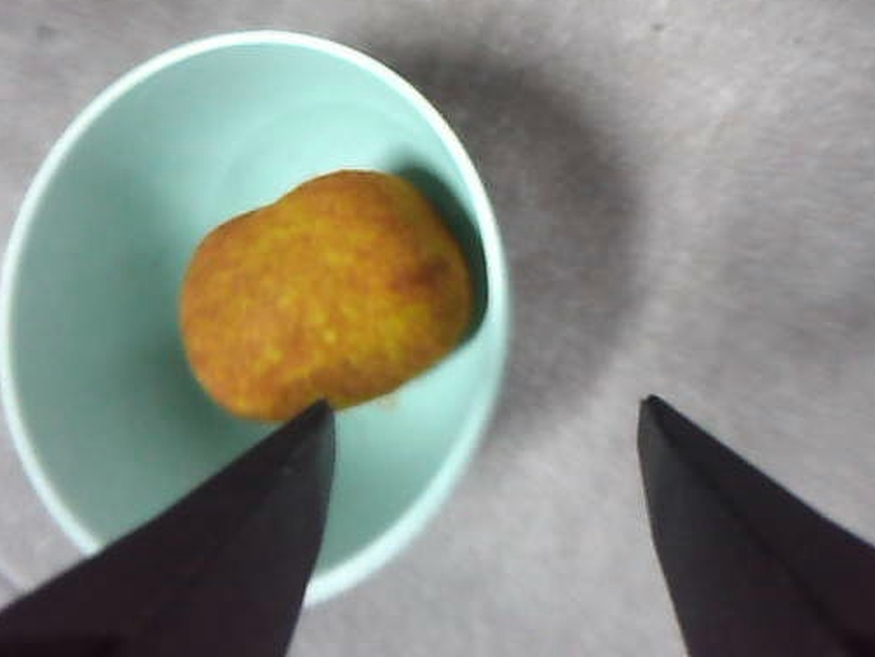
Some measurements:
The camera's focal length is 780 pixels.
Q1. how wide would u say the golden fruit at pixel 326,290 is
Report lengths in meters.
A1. 0.069 meters

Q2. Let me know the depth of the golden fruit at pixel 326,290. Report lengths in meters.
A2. 0.171 meters

